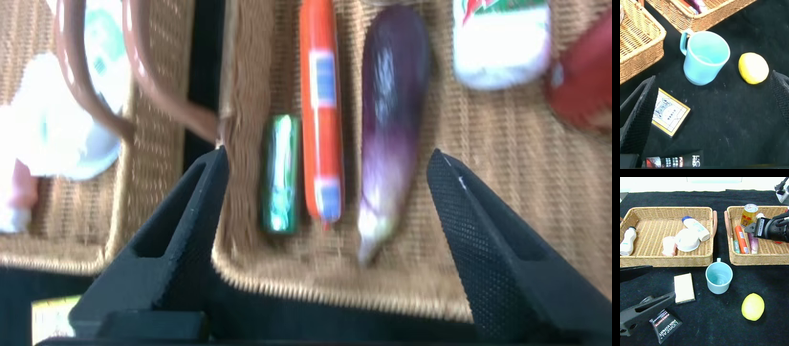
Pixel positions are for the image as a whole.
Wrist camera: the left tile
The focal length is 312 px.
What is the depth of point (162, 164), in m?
0.242
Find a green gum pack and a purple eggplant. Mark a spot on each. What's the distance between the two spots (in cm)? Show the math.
Green gum pack: pixel (282, 173), depth ≈ 22.6 cm
Purple eggplant: pixel (392, 106), depth ≈ 19.5 cm
Offset in the image plane ≈ 8.3 cm
Depth offset = 22.6 − 19.5 = 3.1 cm
Straight-line distance = √(offset in the image plane² + depth offset²) = √(8.3² + 3.1²) = 8.9 cm
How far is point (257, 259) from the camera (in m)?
0.208
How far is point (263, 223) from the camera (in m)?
0.224
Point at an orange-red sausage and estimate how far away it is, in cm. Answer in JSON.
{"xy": [320, 106], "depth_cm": 21.7}
